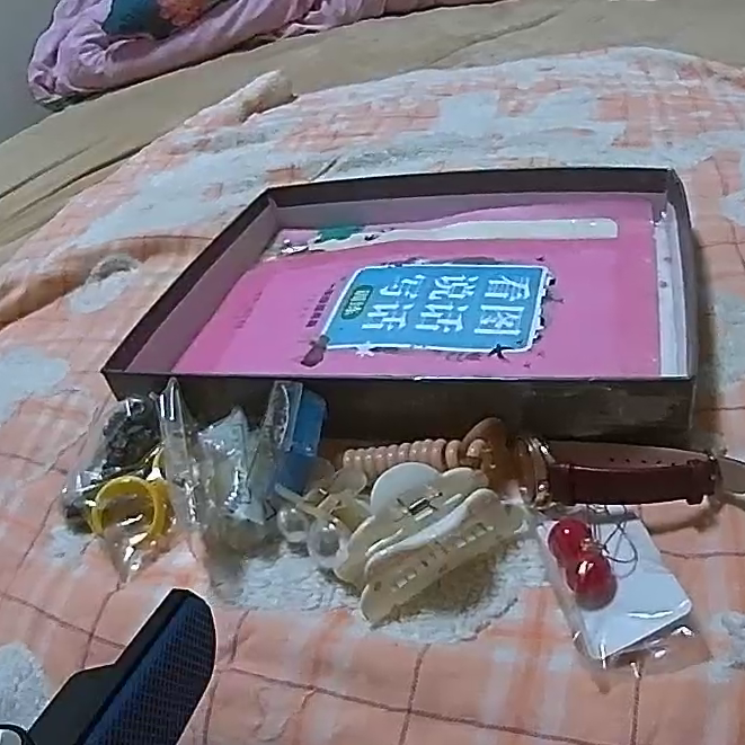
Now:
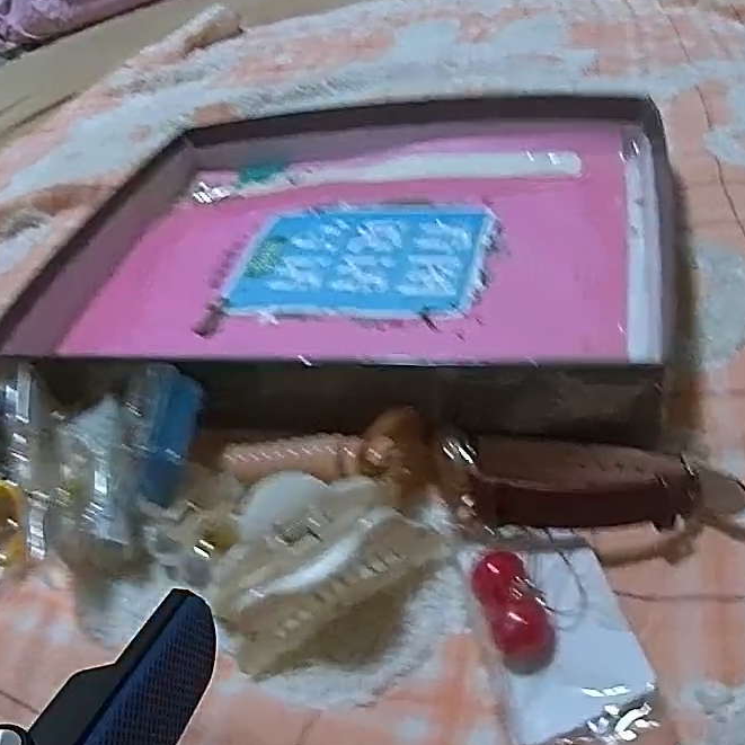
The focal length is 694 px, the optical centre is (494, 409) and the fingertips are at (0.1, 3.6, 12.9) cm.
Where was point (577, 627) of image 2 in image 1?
[631, 573]
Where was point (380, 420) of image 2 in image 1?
[473, 428]
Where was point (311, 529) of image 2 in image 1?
[428, 501]
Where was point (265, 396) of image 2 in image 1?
[372, 409]
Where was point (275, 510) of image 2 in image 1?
[398, 488]
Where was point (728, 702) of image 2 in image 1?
out of view
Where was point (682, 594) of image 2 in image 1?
[709, 552]
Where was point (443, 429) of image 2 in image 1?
[523, 435]
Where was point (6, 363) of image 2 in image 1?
[135, 380]
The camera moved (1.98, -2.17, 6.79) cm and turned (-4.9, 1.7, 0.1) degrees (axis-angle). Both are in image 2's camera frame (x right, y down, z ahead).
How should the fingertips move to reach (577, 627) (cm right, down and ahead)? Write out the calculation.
In image 1: (631, 573)
Lens distortion: small
Without the rotation = (631, 573) rotated by (4.9, -1.7, -0.1) degrees = (608, 511)
Parallax in y = 511 - 627 = -116 px
Pixels from centre = 511 - 409 = 102 px
Depth = (focal length · move down - pixels from centre · move ahead) / parallax = (694 · (-2.17) - 102 · 6.79) / (-116) = (-1505.98 - 692.58) / (-116) = -2198.56 / (-116) = 19.0 cm
Right of the camera ≈ 2.4 cm
Down from the camera ≈ 6.2 cm
From the fingertips = (right, down, depth) - fingertips = (2.4, 6.2, 19.0) - (0.1, 3.6, 12.9) = (2.3, 2.6, 6.1) cm
Is that point where the fingertips would close? no
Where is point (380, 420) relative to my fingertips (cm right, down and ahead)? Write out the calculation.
In image 1: (473, 428)
Lens distortion: small
Without the rotation = (473, 428) rotated by (4.9, -1.7, -0.1) degrees = (452, 369)
Parallax in x = 452 - 380 = 72 px
Pixels from centre = 452 - 494 = -42 px
Depth = (focal length · move right - pixels from centre · move ahead) / parallax = (694 · 1.98 - (-42) · 6.79) / 72 = (1374.12 - (-285.18)) / 72 = 1659.3 / 72 = 23.0 cm
Right of the camera = (x - centre x) · depth / focal length = (380 - 494) · 23.0 / 694 = -3.8 cm
Down from the camera = (y - centre y) · depth / focal length = (420 - 409) · 23.0 / 694 = 0.4 cm
From the fingertips = (right, down, depth) - fingertips = (-3.8, 0.4, 23.0) - (0.1, 3.6, 12.9) = (-3.9, -3.2, 10.1) cm
Is that point where the fingertips would close? no
